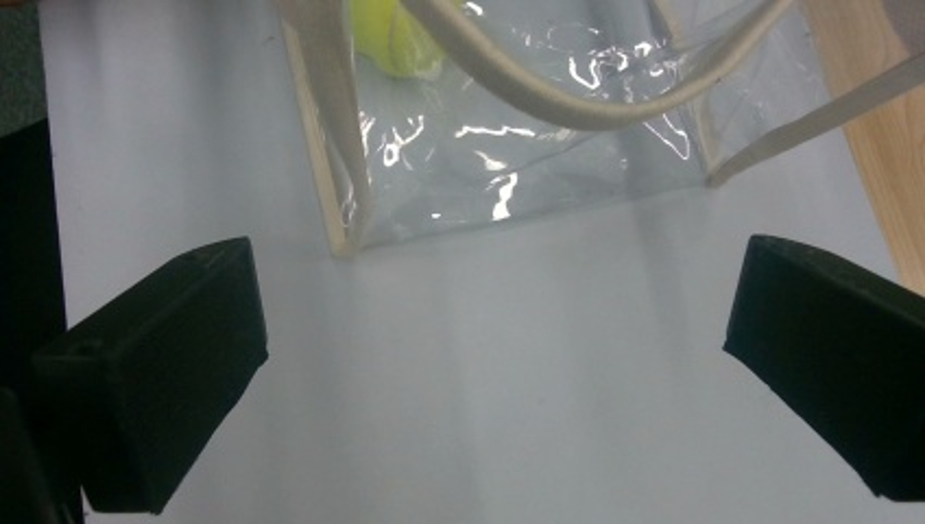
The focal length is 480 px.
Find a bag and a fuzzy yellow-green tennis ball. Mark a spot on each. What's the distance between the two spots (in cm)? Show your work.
Bag: pixel (433, 125), depth ≈ 29.9 cm
Fuzzy yellow-green tennis ball: pixel (393, 40), depth ≈ 27.4 cm
Gap in the image plane ≈ 4.8 cm
Depth gap = 29.9 - 27.4 = 2.5 cm
Distance = √(gap in the image plane² + depth gap²) = √(4.8² + 2.5²) = 5.4 cm
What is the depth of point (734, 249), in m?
0.300
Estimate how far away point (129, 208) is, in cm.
27.6
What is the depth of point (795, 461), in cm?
28.0
